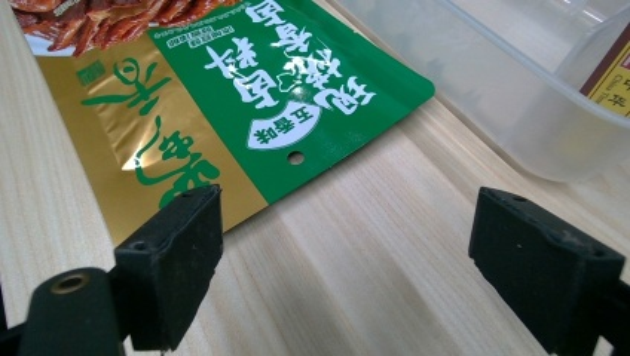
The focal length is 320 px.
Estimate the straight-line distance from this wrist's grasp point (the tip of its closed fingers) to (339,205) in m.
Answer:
0.032

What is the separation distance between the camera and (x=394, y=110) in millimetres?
167

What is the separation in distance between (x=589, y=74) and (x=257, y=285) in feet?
0.513

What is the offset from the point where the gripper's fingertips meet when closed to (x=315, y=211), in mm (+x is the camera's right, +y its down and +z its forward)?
(-8, 8, 30)

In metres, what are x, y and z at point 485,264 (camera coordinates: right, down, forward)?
(0.048, 0.024, 0.090)

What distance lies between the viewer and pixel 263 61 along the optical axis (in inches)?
7.23

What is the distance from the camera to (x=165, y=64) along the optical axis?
0.604 ft

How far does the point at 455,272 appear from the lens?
129 mm

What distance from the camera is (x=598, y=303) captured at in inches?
2.44

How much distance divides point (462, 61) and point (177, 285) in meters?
0.143

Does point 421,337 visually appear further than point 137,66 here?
No

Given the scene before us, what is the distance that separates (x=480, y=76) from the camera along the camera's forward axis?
13.9cm

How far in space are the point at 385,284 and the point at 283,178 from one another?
63 mm

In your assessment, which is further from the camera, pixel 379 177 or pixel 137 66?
pixel 137 66

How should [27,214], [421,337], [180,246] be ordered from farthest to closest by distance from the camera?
[27,214] → [421,337] → [180,246]

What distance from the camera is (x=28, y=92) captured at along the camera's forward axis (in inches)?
7.02

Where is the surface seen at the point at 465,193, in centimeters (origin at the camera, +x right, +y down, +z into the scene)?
(6.9, 0.7, 14.6)

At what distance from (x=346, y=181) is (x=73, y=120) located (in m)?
0.145

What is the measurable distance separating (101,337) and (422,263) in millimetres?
114

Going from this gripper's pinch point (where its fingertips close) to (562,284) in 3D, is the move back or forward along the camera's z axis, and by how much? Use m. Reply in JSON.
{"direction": "back", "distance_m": 0.048}

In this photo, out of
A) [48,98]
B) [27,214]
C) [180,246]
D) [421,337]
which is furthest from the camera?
[48,98]

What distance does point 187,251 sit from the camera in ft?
0.235

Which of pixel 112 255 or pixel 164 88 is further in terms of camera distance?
pixel 164 88

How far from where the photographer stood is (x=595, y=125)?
109 millimetres

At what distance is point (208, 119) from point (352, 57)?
89 millimetres

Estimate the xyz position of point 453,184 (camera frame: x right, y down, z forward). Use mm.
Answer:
(64, 3, 149)

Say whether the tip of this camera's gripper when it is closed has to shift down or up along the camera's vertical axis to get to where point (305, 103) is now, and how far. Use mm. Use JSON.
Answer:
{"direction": "up", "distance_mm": 46}
